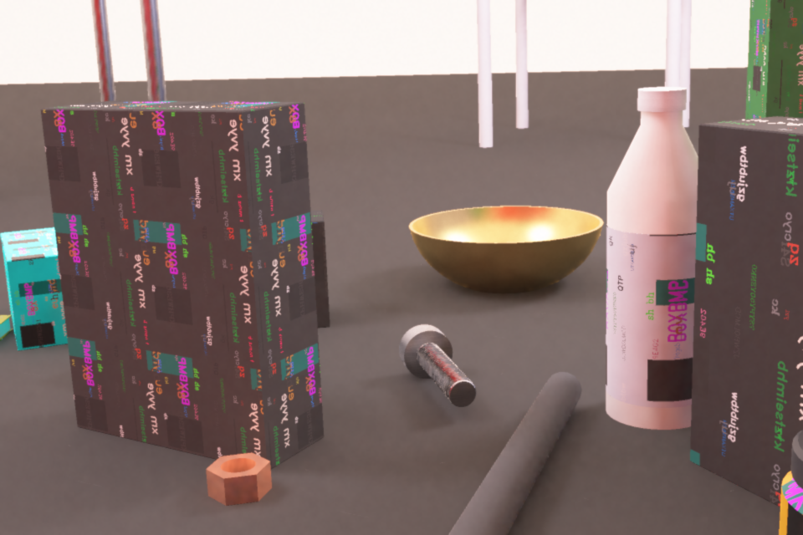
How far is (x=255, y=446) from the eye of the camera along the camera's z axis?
2.097 feet

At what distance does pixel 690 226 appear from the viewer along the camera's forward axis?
0.651 m

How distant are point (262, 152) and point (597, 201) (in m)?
0.983

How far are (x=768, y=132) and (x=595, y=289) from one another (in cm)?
50.1

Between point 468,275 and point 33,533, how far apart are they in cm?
52.1

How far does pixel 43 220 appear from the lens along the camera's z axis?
1.540 meters

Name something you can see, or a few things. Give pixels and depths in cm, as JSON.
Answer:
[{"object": "bowl", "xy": [506, 258], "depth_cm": 97.1}, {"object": "box", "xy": [188, 272], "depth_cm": 63.6}]

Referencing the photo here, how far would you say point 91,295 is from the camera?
686mm

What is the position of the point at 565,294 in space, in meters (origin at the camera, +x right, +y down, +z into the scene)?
(0.159, 0.026, 1.017)

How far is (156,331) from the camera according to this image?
0.662 metres

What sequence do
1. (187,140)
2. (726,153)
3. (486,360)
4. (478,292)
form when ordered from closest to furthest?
(726,153)
(187,140)
(486,360)
(478,292)

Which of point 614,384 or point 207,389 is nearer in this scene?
point 207,389

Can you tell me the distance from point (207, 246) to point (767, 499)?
34.9 centimetres

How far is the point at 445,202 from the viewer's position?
1555 mm

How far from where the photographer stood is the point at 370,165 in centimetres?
198.6

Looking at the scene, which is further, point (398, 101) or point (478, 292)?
point (398, 101)

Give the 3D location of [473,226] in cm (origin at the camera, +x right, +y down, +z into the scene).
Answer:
(7.9, -4.4, 114.2)

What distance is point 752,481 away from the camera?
22.98 inches
